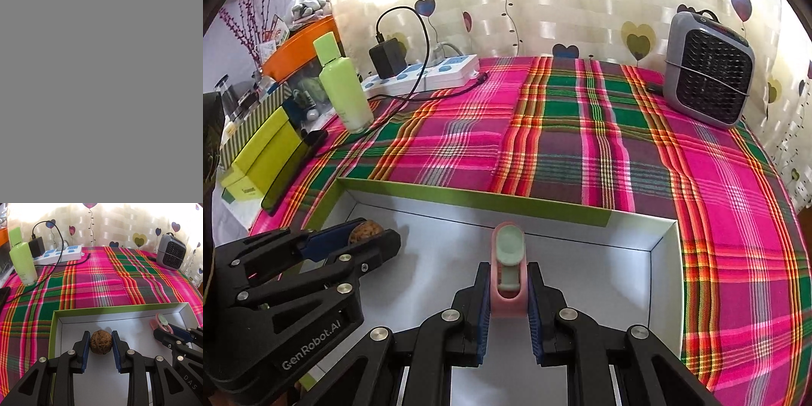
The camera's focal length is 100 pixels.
**Question:** So how much further back is the white power strip at column 67, row 257 than the pink clip at column 163, row 324, then in cm? Just the number.
**Answer:** 12.9

**Question:** So how much further back is the black charger at column 37, row 246 than the brown wrinkled walnut at column 101, row 342, then in cm? Just the number.
**Answer:** 11.3

**Question:** So how much further back is the grey fan heater at column 171, row 253 than the shallow box at column 116, row 307, then in cm? Just the number.
**Answer:** 11.1

**Question:** So how much further back is the point at column 101, row 261 than the point at column 102, row 314, then in cm? Just the number.
**Answer:** 13.3

**Question:** How far away from the viewer does the point at column 124, row 279 sit in cm? Just the number.
**Answer:** 21.0

**Question:** Could you estimate how far the point at column 53, row 319 is from the camera in cm? Just the number.
**Answer:** 10.4

**Question:** Say which is nearer to the lens: the point at column 113, row 343 or the point at column 72, row 231.
**Answer:** point at column 113, row 343

